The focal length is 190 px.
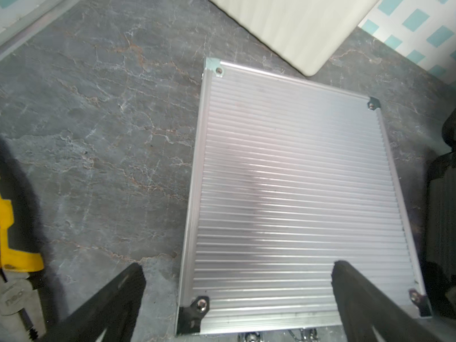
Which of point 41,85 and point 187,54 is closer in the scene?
point 41,85

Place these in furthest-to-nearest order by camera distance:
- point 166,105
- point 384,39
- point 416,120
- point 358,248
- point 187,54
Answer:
1. point 384,39
2. point 416,120
3. point 187,54
4. point 166,105
5. point 358,248

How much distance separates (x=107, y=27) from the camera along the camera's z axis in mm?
241

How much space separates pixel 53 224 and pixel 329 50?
0.344 metres

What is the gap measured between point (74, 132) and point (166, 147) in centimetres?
8.9

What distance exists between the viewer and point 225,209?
0.144m

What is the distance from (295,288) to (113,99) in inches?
9.73

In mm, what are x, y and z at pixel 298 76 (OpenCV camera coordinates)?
(109, -136, 285)

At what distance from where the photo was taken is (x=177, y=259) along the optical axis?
0.603ft

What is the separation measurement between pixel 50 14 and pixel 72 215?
0.746 feet

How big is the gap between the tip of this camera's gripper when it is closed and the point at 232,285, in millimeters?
42

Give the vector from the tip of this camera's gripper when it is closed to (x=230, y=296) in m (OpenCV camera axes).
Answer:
(-0.003, 0.030, 0.032)

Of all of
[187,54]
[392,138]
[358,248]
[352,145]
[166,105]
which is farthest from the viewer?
[392,138]

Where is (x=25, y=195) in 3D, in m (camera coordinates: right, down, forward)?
(-0.175, 0.020, 0.176)

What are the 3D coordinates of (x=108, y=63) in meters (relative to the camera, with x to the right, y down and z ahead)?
(-0.139, -0.118, 0.227)

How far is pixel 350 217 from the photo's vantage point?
16.4 centimetres

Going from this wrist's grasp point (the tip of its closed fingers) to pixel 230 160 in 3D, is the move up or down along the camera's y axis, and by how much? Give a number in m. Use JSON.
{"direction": "up", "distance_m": 0.056}

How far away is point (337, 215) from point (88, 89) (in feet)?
0.914

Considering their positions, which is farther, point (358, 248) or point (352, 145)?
point (352, 145)

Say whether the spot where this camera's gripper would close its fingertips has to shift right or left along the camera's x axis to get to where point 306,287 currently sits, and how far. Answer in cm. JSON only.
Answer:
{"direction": "right", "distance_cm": 5.3}

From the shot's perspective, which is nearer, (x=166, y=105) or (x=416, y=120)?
(x=166, y=105)

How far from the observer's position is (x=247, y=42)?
0.284 metres

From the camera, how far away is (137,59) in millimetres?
237

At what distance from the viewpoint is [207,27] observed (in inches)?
10.86

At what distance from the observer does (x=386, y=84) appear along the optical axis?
331 mm

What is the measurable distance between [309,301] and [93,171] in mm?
215

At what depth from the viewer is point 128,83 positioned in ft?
0.741
